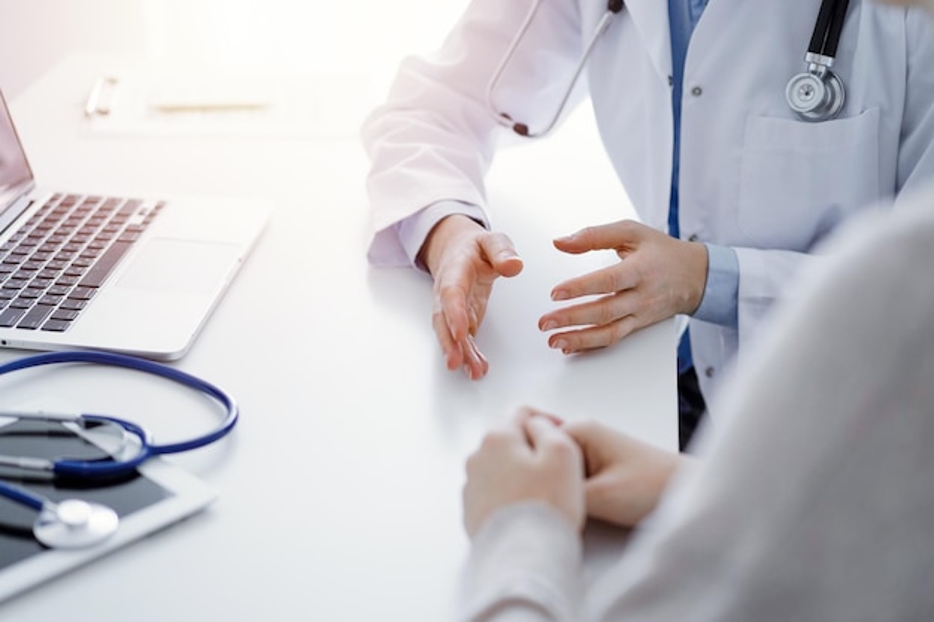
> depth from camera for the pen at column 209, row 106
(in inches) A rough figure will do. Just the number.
73
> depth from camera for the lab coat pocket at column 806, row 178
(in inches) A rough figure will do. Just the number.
61
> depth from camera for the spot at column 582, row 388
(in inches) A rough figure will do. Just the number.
54
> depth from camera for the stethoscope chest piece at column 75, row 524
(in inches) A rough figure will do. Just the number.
47
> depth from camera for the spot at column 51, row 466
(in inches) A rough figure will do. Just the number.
49
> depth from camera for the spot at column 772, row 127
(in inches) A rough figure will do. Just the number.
61
